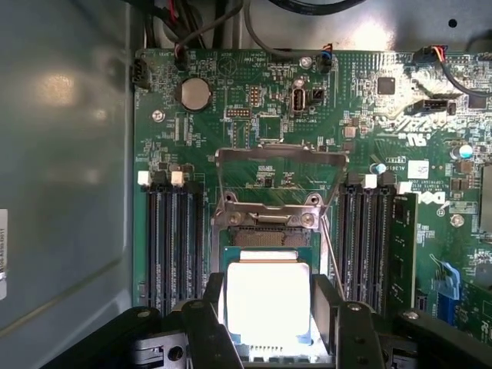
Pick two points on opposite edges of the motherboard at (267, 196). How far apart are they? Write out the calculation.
True size ~ 22.8 cm
Edges: (133, 195), (485, 198)
Size in the image = sqrt((485 - 133)**2 + (198 - 195)**2) = 352 px
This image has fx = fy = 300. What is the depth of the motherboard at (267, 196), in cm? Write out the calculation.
Distance from the camera = focal length * true size / size in the image = 300 * 22.8 / 352 = 19.4 cm
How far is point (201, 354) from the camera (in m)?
0.075
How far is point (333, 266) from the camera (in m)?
0.197
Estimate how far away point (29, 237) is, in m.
0.112
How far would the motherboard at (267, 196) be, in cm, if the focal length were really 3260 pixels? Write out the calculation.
Distance from the camera = focal length * true size / size in the image = 3260 * 22.8 / 352 = 211.2 cm
